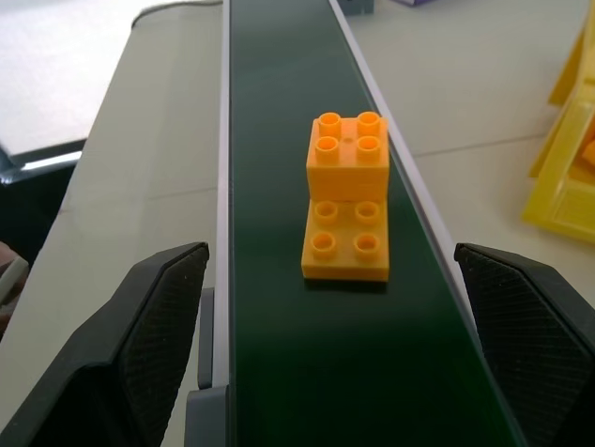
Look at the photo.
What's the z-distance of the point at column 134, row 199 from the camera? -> 28.3 centimetres
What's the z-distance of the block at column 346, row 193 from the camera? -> 13.8 centimetres
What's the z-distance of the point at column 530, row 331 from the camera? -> 7.0 centimetres
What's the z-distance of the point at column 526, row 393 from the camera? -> 7.1 centimetres
